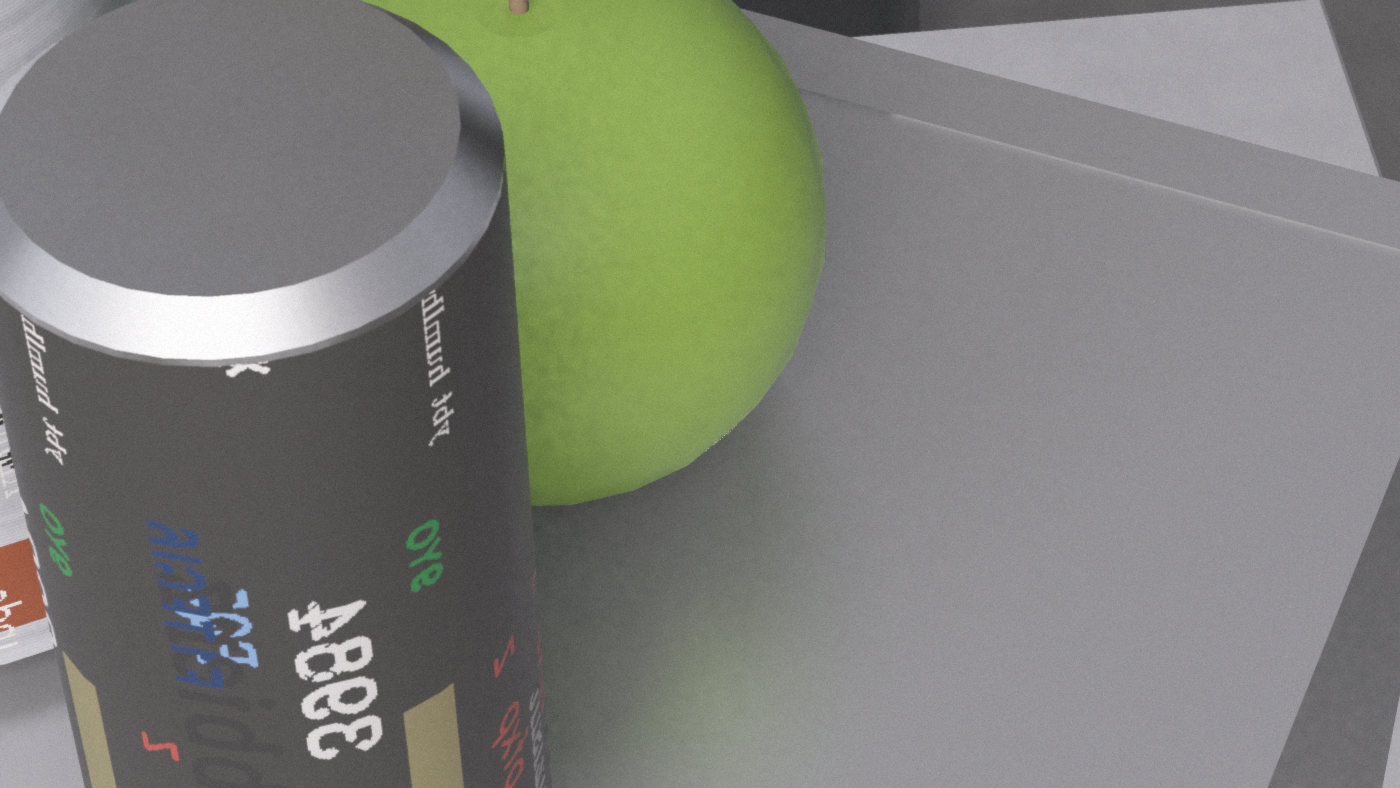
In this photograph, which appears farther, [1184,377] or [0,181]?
[1184,377]

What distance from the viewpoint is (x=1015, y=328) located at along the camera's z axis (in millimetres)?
526

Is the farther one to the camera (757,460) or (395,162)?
(757,460)

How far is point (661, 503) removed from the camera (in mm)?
504

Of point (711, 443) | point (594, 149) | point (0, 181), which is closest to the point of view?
point (0, 181)

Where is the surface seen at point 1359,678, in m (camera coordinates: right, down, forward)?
(0.096, 0.041, 0.541)

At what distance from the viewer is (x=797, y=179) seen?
474 mm

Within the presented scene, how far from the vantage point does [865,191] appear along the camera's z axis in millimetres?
546

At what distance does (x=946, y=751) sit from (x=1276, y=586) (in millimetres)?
52

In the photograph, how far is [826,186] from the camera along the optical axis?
54.7 cm

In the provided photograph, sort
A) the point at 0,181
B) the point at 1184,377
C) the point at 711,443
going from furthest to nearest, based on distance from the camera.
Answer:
1. the point at 1184,377
2. the point at 711,443
3. the point at 0,181

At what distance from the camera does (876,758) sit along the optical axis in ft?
1.552

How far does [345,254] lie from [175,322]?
1.7 cm

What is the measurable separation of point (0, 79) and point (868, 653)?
140 millimetres

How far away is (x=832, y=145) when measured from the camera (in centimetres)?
55.3

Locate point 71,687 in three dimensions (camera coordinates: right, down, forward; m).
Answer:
(-0.067, 0.031, 0.396)

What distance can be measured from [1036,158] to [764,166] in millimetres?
92

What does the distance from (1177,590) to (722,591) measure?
6.0cm

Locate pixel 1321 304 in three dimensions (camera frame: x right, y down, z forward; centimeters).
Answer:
(8.8, -1.3, 52.8)

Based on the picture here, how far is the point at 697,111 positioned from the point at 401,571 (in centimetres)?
11.0

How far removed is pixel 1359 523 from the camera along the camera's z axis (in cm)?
49.9

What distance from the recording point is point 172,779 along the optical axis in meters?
0.391

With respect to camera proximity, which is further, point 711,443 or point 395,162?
point 711,443
